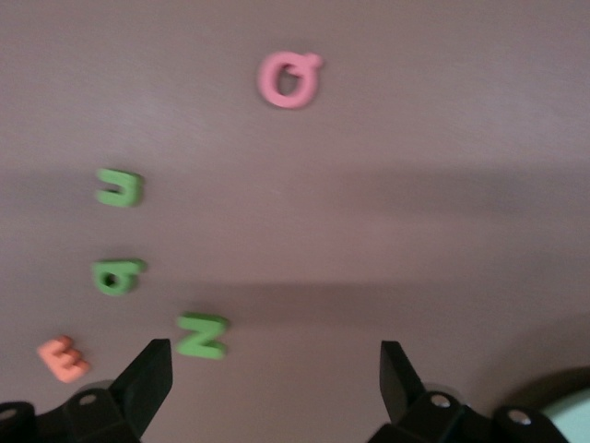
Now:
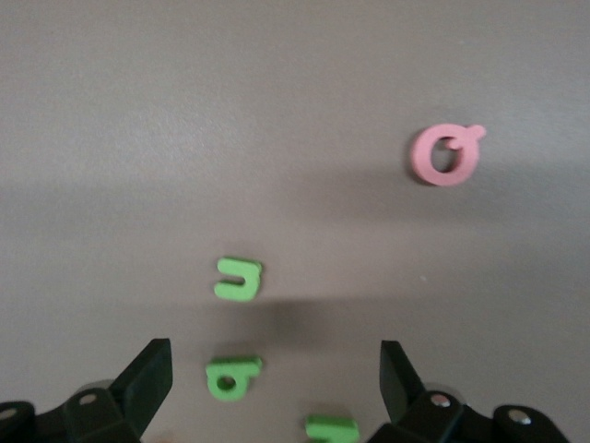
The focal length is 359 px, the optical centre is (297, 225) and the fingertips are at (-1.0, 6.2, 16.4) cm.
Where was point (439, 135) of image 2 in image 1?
[278, 61]
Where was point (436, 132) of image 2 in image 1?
[275, 59]
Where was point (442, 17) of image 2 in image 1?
out of view
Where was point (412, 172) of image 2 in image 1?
[259, 94]
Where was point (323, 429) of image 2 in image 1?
[194, 322]
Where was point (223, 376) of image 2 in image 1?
[110, 274]
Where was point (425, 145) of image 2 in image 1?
[266, 70]
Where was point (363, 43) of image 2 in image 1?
out of view
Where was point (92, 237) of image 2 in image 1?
out of view
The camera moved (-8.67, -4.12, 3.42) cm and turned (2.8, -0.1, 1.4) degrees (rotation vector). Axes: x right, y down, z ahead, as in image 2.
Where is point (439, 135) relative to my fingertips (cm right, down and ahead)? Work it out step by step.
In image 1: (278, 61)
Lens distortion: small
Without the rotation = (278, 61) rotated by (-2.8, 0.1, -1.4) degrees = (275, 82)
Shift in x = 275 - 439 = -164 px
Pixels from centre = 275 - 297 = -22 px
Depth = (focal length × move right - pixels from centre × move ahead) / shift = (359 × (-8.67) - (-22) × 3.42) / (-164) = (-3112.53 - (-75.24)) / (-164) = -3037.29 / (-164) = 18.5 cm
Right of the camera = (x - centre x) × depth / focal length = (439 - 297) × 18.5 / 359 = 7.3 cm
Down from the camera = (y - centre y) × depth / focal length = (135 - 225) × 18.5 / 359 = -4.6 cm
From the fingertips = (right, down, depth) - fingertips = (7.3, -4.6, 18.5) - (-1.0, 6.2, 16.4) = (8.3, -10.8, 2.1) cm
Is that point where the fingertips would close? no
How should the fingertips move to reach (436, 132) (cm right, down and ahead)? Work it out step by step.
In image 1: (275, 59)
Lens distortion: small
Without the rotation = (275, 59) rotated by (-2.8, 0.1, -1.4) degrees = (272, 80)
Shift in x = 272 - 436 = -164 px
Pixels from centre = 272 - 297 = -25 px
Depth = (focal length × move right - pixels from centre × move ahead) / shift = (359 × (-8.67) - (-25) × 3.42) / (-164) = (-3112.53 - (-85.5)) / (-164) = -3027.03 / (-164) = 18.5 cm
Right of the camera = (x - centre x) × depth / focal length = (436 - 297) × 18.5 / 359 = 7.2 cm
Down from the camera = (y - centre y) × depth / focal length = (132 - 225) × 18.5 / 359 = -4.8 cm
From the fingertips = (right, down, depth) - fingertips = (7.2, -4.8, 18.5) - (-1.0, 6.2, 16.4) = (8.2, -11.0, 2.1) cm
Is that point where the fingertips would close? no
